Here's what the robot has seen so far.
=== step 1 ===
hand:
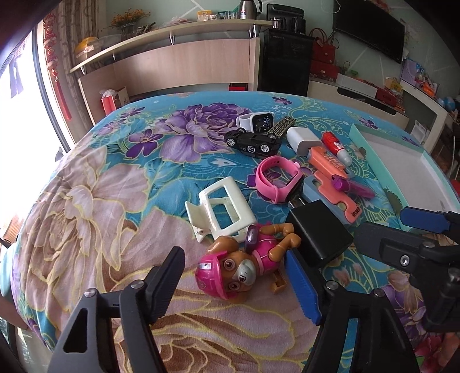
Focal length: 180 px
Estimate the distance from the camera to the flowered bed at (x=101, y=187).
18.8 centimetres.
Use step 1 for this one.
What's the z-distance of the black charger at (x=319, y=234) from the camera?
12.3 centimetres.
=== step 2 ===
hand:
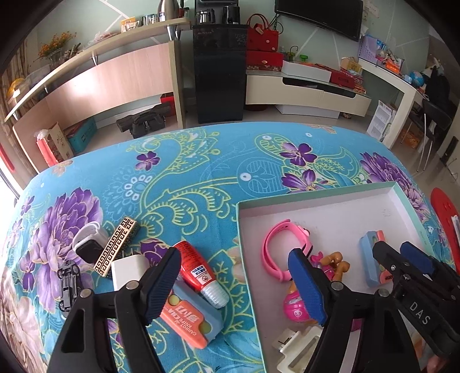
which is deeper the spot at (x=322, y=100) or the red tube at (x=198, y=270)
The spot at (x=322, y=100).
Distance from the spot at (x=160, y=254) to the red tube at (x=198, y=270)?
5.5 centimetres.
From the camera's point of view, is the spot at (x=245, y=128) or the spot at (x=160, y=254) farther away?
The spot at (x=245, y=128).
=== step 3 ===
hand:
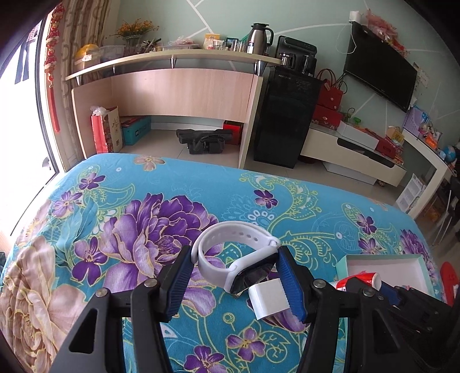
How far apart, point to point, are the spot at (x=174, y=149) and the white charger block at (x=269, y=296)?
128.5 centimetres.
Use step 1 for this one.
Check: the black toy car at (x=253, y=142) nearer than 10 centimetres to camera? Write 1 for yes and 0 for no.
0
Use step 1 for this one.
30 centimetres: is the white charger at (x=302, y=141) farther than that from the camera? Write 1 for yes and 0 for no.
0
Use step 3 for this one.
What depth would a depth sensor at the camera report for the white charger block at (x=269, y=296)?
17.9 centimetres.
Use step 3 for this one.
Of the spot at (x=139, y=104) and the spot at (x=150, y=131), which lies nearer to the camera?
The spot at (x=139, y=104).
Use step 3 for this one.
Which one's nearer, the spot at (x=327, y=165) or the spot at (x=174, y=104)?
The spot at (x=174, y=104).
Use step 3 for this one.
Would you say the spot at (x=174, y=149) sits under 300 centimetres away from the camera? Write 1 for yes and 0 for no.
1
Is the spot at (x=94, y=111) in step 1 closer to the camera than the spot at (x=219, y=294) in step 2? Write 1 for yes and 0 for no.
0
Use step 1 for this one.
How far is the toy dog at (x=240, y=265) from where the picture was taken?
10.6 centimetres.
